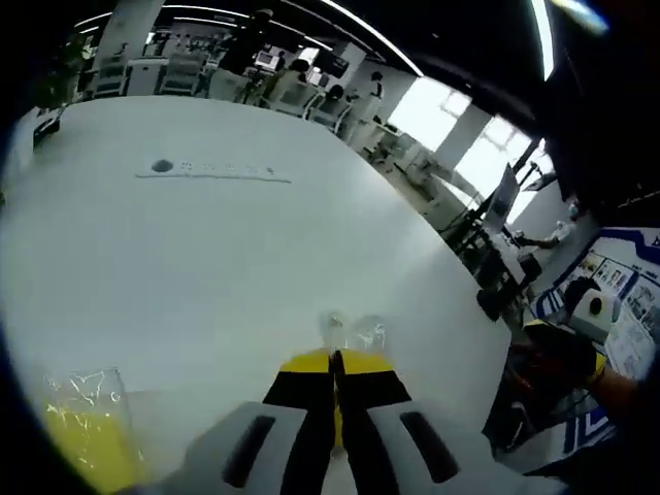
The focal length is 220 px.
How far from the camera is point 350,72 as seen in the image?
502.2 centimetres

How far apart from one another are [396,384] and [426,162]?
16.232 feet

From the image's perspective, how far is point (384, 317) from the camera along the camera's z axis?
0.918 feet

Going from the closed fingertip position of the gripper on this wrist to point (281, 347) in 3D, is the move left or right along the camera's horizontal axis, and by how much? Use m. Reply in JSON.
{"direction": "left", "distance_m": 0.048}

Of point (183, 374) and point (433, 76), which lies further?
point (433, 76)

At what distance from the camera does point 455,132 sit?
382.8cm

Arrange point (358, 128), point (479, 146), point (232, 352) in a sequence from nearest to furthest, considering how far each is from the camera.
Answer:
point (232, 352), point (358, 128), point (479, 146)

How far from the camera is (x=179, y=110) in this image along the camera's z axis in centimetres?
43.7

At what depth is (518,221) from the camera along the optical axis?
10.172 ft

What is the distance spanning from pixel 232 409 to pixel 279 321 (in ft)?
0.337

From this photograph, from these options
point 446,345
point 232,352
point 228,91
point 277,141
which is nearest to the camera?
point 232,352

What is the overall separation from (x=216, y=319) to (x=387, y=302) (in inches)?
8.94

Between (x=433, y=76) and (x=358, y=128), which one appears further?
(x=433, y=76)

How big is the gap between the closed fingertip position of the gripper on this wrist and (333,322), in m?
0.116

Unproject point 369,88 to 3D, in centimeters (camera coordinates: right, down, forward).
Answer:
(101.4, -456.8, 499.4)

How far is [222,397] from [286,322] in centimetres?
10.2

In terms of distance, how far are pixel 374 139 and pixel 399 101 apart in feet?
5.721

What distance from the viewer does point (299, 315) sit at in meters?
0.224

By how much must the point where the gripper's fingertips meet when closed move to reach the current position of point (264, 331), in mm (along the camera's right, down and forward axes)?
(-64, 30, 67)

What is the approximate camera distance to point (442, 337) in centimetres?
30.5

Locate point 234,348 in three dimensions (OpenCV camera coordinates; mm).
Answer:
(-88, 89, 164)

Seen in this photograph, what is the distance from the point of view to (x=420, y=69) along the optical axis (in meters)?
3.792

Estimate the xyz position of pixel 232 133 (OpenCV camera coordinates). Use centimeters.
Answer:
(-25.9, -29.1, 45.9)

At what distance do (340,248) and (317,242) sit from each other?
0.132 ft

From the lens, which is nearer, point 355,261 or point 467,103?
point 355,261

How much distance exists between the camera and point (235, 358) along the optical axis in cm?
15.8

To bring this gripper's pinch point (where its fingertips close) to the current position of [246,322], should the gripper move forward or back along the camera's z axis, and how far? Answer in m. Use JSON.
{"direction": "forward", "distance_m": 0.064}
